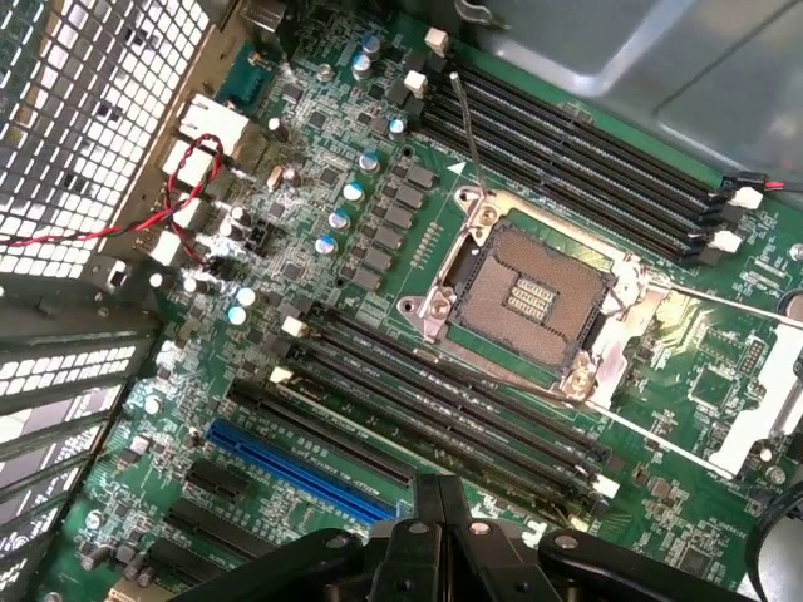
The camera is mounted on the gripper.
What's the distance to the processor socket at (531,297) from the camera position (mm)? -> about 222 millimetres
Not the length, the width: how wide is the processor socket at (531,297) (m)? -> about 0.058 metres
